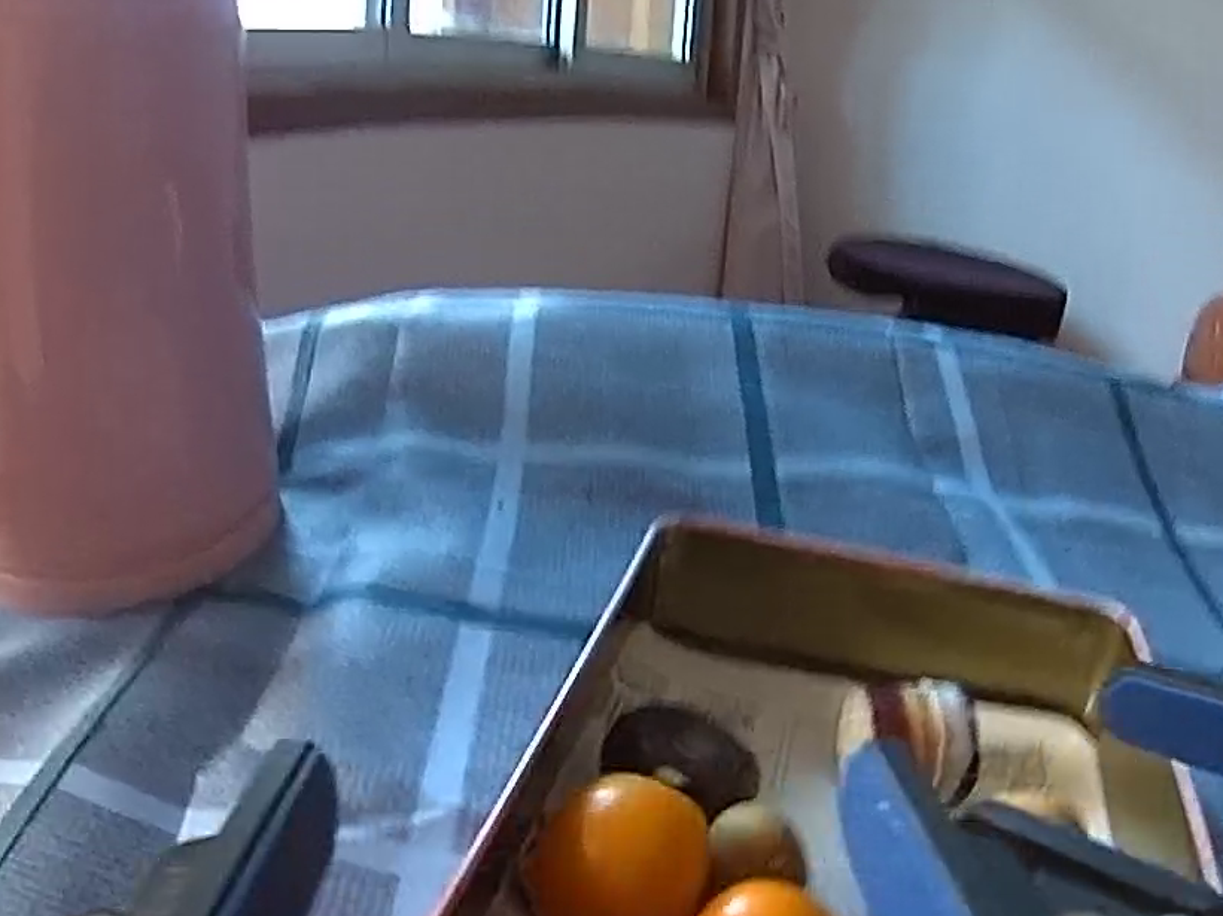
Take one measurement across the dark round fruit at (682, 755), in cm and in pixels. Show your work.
Physical size ≈ 4.0 cm
Endpoints: (609, 723), (759, 790)
Size in the image = sqrt((759 - 609)^2 + (790 - 723)^2) = 164 px
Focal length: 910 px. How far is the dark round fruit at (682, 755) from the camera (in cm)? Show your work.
Depth = focal length * physical size / size in the image = 910 * 4.0 / 164 = 22.2 cm
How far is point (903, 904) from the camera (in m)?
0.092
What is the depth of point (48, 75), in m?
0.210
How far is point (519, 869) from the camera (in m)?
0.189
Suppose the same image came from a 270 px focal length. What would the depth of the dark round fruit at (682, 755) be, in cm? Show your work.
Depth = focal length * physical size / size in the image = 270 * 4.0 / 164 = 6.6 cm
